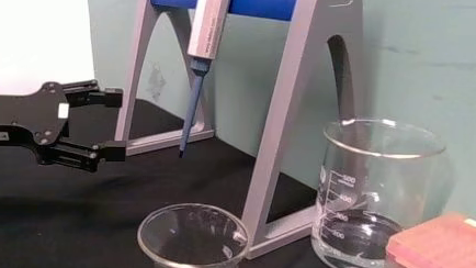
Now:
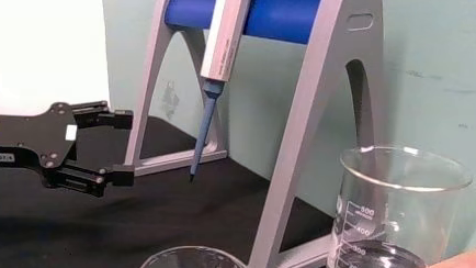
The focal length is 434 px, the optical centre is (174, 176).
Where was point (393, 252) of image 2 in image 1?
[373, 219]
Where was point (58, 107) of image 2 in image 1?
[49, 86]
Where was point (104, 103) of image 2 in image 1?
[94, 82]
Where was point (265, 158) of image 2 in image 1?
[251, 137]
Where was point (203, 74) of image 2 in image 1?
[190, 52]
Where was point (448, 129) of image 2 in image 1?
[424, 101]
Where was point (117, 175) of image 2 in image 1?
[110, 151]
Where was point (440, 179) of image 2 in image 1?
[416, 148]
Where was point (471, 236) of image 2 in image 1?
[445, 202]
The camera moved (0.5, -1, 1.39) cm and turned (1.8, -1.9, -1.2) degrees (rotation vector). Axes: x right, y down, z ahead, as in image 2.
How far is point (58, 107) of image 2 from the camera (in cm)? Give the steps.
Same point in image 1: (49, 86)
Lens distortion: small
Corrected for the turn = (49, 86) rotated by (-1.8, 1.9, 1.2) degrees = (67, 98)
Parallax in x = 67 − 58 = 9 px, too small to triangulate
Depth by eye ≈ 40.0 cm
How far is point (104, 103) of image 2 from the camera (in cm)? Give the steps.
Same point in image 1: (94, 82)
Lens distortion: small
Corrected for the turn = (94, 82) rotated by (-1.8, 1.9, 1.2) degrees = (111, 95)
Parallax in y = 95 − 103 = -8 px, too small to triangulate
Depth by eye ≈ 41.9 cm
